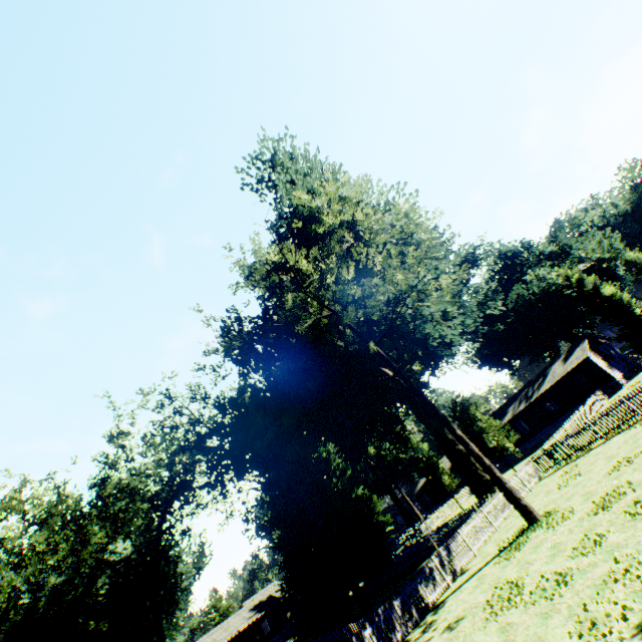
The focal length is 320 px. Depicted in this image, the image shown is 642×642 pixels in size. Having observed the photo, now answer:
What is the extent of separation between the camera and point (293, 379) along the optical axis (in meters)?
18.8

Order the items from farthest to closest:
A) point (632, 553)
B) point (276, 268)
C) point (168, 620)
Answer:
point (168, 620), point (276, 268), point (632, 553)

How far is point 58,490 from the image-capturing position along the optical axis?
2639 centimetres

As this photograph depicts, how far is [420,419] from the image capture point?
1297 inches

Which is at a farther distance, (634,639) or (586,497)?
(586,497)

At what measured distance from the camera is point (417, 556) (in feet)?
90.7

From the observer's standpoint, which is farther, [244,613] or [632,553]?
[244,613]

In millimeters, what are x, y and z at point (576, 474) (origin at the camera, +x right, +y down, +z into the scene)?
(13595, 8200, 17094)

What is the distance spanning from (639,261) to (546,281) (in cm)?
3768

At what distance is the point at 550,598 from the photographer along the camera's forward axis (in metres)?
8.23

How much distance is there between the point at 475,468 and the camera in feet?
95.6

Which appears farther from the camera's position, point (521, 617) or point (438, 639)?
point (438, 639)

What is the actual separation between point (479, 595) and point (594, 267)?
6201 centimetres

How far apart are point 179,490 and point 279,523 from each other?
11.9m

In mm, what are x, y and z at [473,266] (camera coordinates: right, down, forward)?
(21237, -7590, 44562)

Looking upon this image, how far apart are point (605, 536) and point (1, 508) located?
35.4m

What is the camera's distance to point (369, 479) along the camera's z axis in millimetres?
60500

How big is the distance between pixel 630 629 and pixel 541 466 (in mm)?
21241

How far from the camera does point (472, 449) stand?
54.1 feet

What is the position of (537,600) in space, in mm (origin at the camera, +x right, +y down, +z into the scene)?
(5861, 7574, 8703)

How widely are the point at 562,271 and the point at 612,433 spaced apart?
34630 mm

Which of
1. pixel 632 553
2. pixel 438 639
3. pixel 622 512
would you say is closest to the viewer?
pixel 632 553

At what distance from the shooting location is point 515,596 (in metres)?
9.72
